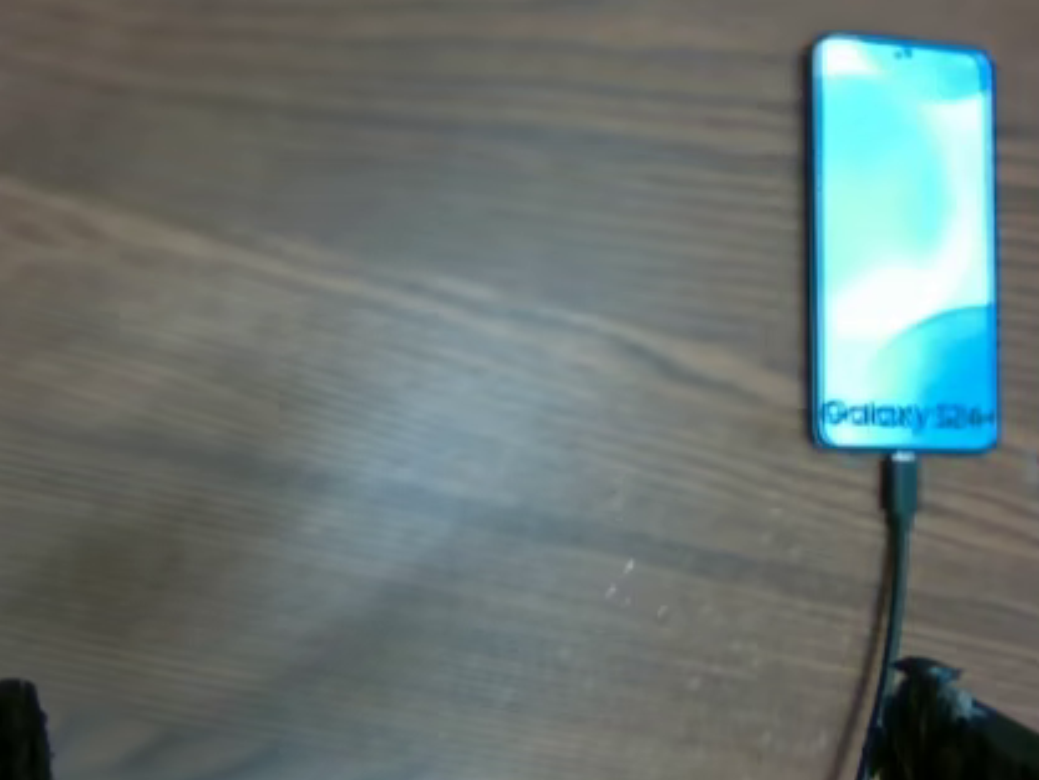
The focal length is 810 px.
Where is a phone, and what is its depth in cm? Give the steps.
Position in the image: (900, 90)
Edge pixels: (905, 41), (905, 449)
Size in pixels = 449 - 41 = 408 px
True size ≈ 15.6 cm
Distance = focal length * true size / size in pixels = 810 * 15.6 / 408 = 31.0 cm
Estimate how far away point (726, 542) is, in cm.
29.3
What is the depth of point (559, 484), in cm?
28.4
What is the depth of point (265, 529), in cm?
26.8
